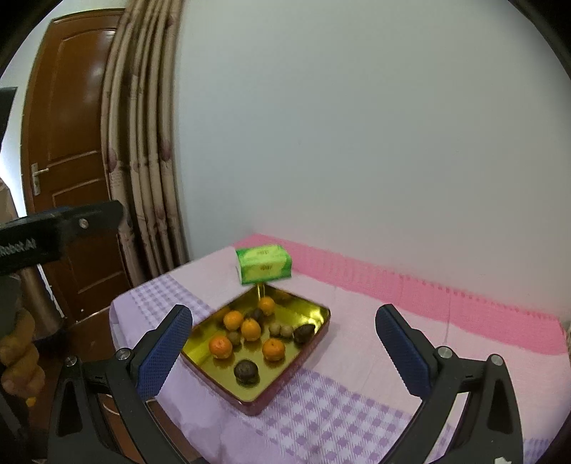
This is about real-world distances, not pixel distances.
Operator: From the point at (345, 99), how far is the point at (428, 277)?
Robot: 542 millimeters
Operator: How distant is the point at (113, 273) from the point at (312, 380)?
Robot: 1369 millimeters
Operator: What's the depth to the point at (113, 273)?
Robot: 1083 millimeters
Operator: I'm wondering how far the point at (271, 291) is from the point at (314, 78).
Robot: 608 millimeters
